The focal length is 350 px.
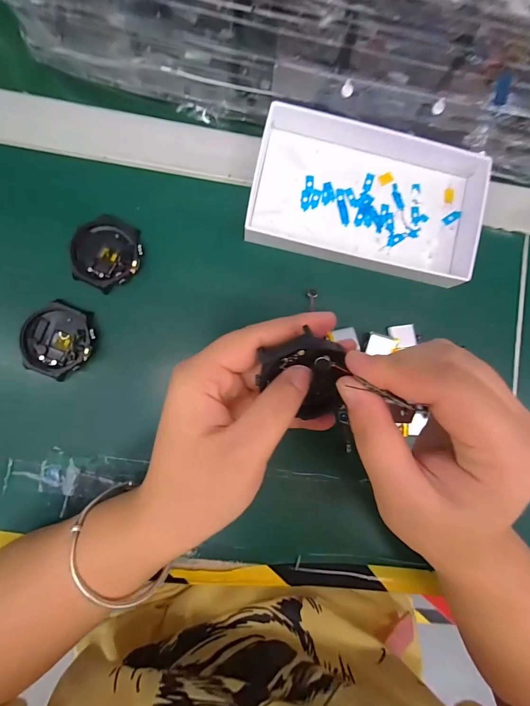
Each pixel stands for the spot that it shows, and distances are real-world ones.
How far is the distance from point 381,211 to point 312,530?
0.296m

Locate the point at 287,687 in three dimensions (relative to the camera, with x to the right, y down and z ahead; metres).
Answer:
(0.015, 0.232, 0.241)

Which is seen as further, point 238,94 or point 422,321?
point 422,321

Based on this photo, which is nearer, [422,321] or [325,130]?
[325,130]

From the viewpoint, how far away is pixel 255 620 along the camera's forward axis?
299 millimetres

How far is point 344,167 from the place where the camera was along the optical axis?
283mm

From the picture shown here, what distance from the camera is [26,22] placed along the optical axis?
22.9 centimetres

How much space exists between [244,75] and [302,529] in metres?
0.383

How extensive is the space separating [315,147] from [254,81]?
6.4 cm

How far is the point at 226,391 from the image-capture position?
173 millimetres

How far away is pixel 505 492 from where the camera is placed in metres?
0.125

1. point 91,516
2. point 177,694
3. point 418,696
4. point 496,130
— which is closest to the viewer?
point 91,516

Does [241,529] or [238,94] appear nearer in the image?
[238,94]

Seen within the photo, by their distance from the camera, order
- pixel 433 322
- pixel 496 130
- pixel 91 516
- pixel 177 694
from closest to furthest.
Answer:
pixel 91 516 → pixel 177 694 → pixel 496 130 → pixel 433 322

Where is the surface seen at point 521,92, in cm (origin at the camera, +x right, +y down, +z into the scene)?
(17.3, -17.6, 23.5)

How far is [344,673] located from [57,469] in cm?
26.3

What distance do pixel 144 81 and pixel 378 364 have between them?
280 millimetres

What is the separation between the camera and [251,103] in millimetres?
263

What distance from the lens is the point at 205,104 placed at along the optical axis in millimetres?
274

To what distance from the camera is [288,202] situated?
0.915 feet

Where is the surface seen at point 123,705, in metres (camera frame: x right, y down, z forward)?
(-0.083, 0.206, 0.203)

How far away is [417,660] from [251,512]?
249mm

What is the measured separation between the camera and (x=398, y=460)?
0.145m
